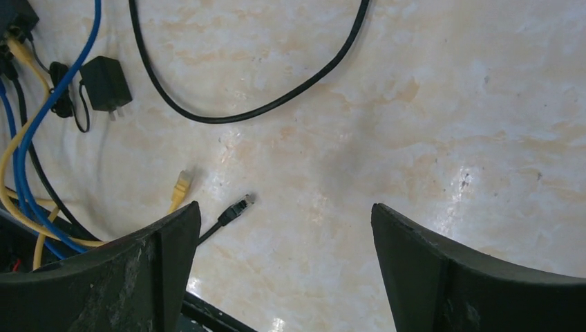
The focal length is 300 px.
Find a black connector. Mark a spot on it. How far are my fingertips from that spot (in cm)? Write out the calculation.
Where the fingertips would meet: at (285, 209), depth ≈ 14.9 cm
Black connector: at (102, 74), depth ≈ 31.1 cm
Ahead = object depth - fingertip depth = 31.1 - 14.9 = 16.2 cm
Right of the fingertips ≈ -19.7 cm
Down from the fingertips ≈ -11.9 cm
Distance = √(ahead² + right² + down²) = √(16.2² + (-19.7)² + (-11.9)²) = 28.1 cm
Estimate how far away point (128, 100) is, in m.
0.330
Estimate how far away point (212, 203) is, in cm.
31.7
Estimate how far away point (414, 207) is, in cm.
25.7
